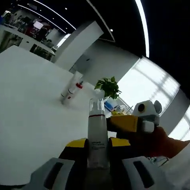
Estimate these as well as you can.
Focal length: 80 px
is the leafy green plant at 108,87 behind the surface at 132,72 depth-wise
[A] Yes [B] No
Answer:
B
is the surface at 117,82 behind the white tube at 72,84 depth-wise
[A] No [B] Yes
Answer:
B
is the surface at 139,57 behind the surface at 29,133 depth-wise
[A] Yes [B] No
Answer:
A
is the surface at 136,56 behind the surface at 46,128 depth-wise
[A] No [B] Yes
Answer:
B
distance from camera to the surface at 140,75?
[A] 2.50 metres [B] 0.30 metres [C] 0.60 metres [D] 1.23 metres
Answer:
A
